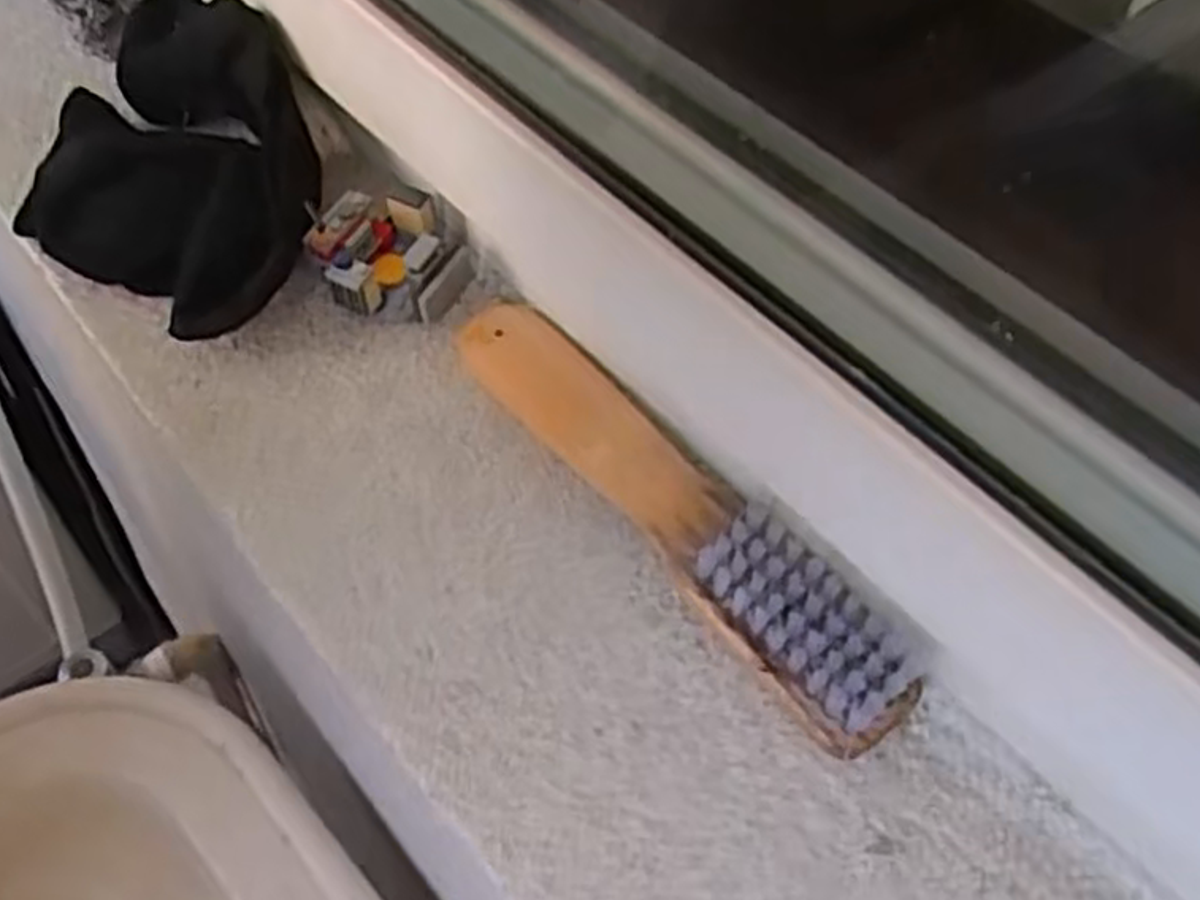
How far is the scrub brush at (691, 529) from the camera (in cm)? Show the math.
Edges: (497, 302), (898, 726)
Actual span parallel to the image plane ≈ 19.9 cm
Apparent span = √((898 - 497)² + (726 - 302)²) = 584 px
Focal length ≈ 1110 px
Depth = focal length · actual span / apparent span = 1110 · 19.9 / 584 = 37.8 cm
